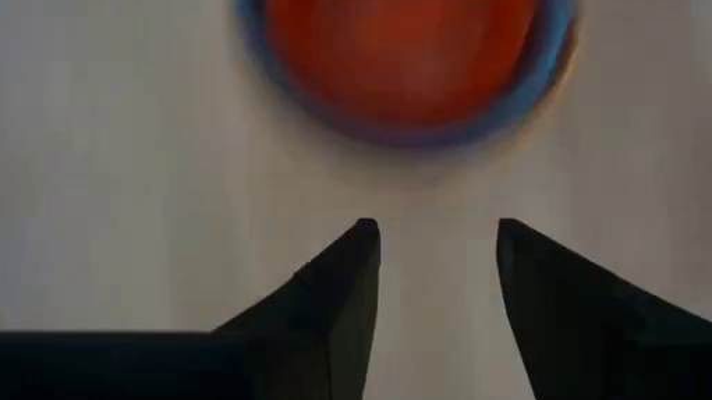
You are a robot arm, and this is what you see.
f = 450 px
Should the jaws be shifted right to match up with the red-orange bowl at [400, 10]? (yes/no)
no
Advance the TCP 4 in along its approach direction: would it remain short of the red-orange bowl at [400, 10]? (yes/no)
yes
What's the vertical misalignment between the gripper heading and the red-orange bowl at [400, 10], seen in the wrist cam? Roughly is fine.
up by 2 in
